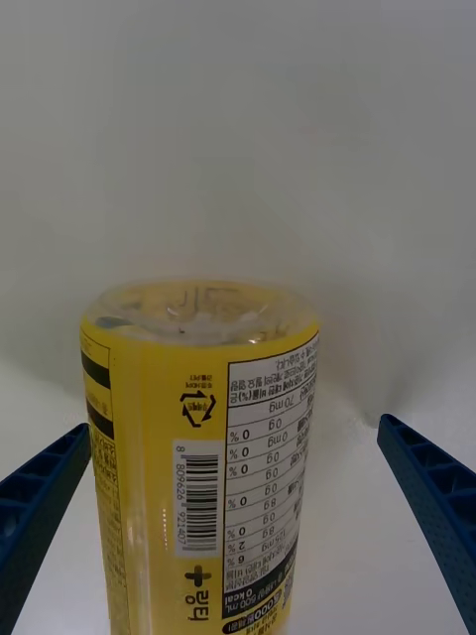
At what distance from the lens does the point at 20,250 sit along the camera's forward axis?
0.473 ft

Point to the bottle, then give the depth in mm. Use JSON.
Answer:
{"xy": [199, 456], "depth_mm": 83}

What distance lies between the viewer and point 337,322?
13.6cm

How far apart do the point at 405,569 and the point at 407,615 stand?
2.7cm

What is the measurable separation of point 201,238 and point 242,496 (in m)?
0.083

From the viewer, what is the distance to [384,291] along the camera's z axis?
131 mm

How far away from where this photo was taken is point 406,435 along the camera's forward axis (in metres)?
0.127

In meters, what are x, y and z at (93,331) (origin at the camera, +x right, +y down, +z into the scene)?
(-0.031, 0.003, 0.086)

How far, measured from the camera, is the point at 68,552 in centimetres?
18.8

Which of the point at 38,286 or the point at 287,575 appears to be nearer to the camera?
the point at 287,575

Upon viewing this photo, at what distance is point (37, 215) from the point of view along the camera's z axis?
139mm

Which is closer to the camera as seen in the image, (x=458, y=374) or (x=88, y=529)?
(x=458, y=374)

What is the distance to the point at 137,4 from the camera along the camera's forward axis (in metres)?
0.115

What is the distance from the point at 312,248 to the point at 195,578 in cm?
10.0

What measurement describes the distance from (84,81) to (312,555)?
7.94 inches

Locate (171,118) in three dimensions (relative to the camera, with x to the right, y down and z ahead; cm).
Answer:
(-2.0, -6.4, 12.4)

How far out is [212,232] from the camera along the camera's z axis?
0.435ft
